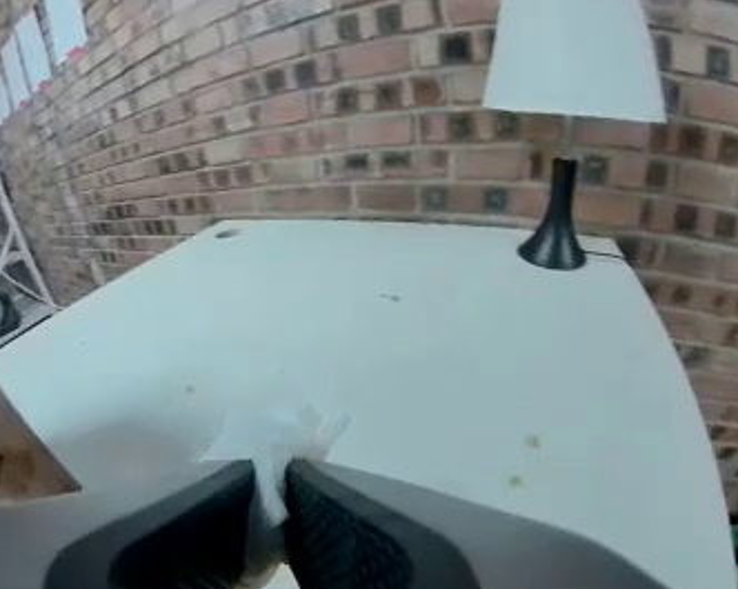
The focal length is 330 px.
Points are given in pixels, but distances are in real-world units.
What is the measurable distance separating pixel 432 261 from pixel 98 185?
1.123 m

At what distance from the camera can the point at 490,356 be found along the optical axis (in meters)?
0.308

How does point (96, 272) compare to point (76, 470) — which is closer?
point (76, 470)

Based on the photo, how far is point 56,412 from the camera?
0.226 meters

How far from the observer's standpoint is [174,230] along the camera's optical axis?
0.850 meters

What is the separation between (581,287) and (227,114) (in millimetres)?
704

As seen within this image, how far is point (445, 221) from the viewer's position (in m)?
0.610

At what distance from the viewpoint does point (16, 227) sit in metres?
1.266

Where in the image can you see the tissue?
(287, 443)

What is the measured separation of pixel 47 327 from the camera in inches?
14.07

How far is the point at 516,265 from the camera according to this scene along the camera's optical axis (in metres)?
0.460

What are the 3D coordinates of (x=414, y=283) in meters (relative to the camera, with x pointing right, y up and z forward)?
(0.057, 0.014, 0.431)

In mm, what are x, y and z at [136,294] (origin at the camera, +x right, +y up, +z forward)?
(-359, 1, 441)

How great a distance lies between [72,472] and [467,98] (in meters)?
0.674

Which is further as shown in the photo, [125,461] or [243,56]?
[243,56]

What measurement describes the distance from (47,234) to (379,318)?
72.88 inches

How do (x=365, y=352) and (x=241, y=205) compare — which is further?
(x=241, y=205)

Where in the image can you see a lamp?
(572, 47)

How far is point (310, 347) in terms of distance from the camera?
1.063 ft
